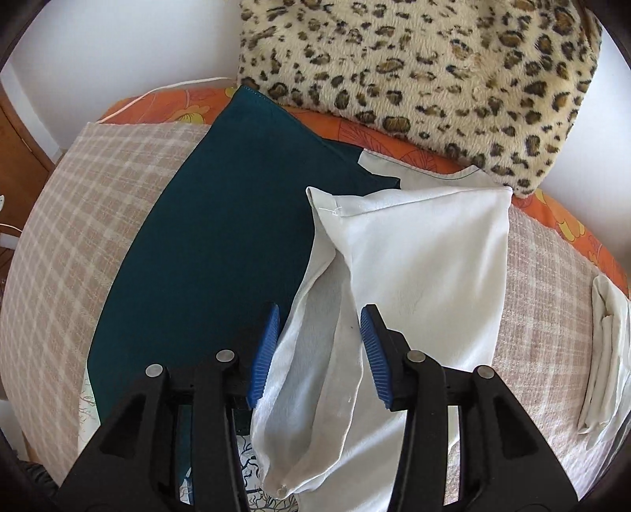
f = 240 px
Query: Who is nearer to the camera, the dark teal cloth at x=221, y=220 or pixel x=328, y=403?
Result: pixel x=328, y=403
Query: Give an estimate of the distance between pixel x=481, y=371 and the soft white cotton garment at x=426, y=252. I need it in inches.
Result: 4
Query: please estimate depth for pixel x=422, y=125
I need it in inches.
Result: 7
